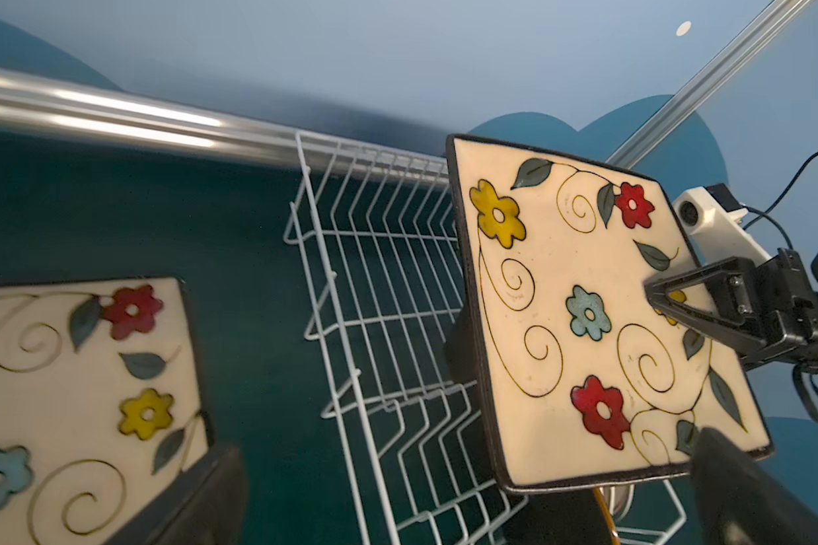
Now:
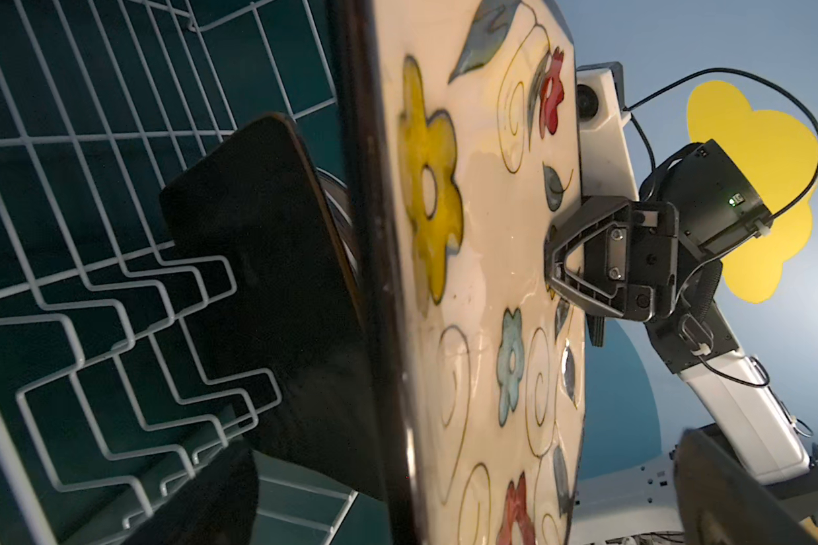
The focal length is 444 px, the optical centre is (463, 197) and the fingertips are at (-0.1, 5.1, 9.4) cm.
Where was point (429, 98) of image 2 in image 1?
[499, 192]
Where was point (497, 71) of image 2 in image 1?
[550, 188]
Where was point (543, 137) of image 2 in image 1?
[631, 227]
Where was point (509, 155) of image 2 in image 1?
[575, 223]
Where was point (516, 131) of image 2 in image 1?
[584, 215]
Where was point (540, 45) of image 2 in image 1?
[595, 180]
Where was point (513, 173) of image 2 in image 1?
[582, 232]
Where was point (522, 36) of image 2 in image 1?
[565, 176]
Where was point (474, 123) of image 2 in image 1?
[535, 204]
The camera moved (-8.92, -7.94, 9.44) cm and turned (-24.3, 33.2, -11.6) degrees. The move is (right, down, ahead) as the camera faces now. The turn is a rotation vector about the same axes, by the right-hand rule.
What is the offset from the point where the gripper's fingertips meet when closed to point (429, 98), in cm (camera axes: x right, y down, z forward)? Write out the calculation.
In image 1: (499, 192)
Lens distortion: small
Without the rotation = (499, 192) rotated by (24.3, -33.2, 11.6) degrees = (231, -52)
Shift in x = 231 - 429 = -198 px
Pixels from centre = 231 - 463 = -232 px
Depth = (focal length * move right - pixels from centre * move ahead) / shift = (444 * (-8.92) - (-232) * 9.44) / (-198) = (-3960.48 - (-2190.08)) / (-198) = -1770.4 / (-198) = 8.9 cm
Right of the camera = (x - centre x) * depth / focal length = (429 - 463) * 8.9 / 444 = -0.7 cm
Down from the camera = (y - centre y) * depth / focal length = (98 - 197) * 8.9 / 444 = -2.0 cm
From the fingertips = (right, down, depth) - fingertips = (-0.7, -2.0, 8.9) - (-0.1, 5.1, 9.4) = (-0.6, -7.1, -0.5) cm
Is that point where the fingertips would close? no
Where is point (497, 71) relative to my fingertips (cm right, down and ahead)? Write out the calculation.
In image 1: (550, 188)
Lens distortion: small
Without the rotation = (550, 188) rotated by (24.3, -33.2, 11.6) degrees = (298, -34)
Shift in x = 298 - 497 = -199 px
Pixels from centre = 298 - 463 = -165 px
Depth = (focal length * move right - pixels from centre * move ahead) / shift = (444 * (-8.92) - (-165) * 9.44) / (-199) = (-3960.48 - (-1557.6)) / (-199) = -2402.88 / (-199) = 12.1 cm
Right of the camera ~ 0.9 cm
Down from the camera ~ -3.2 cm
From the fingertips = (right, down, depth) - fingertips = (0.9, -3.2, 12.1) - (-0.1, 5.1, 9.4) = (1.0, -8.3, 2.7) cm
Is that point where the fingertips would close? no
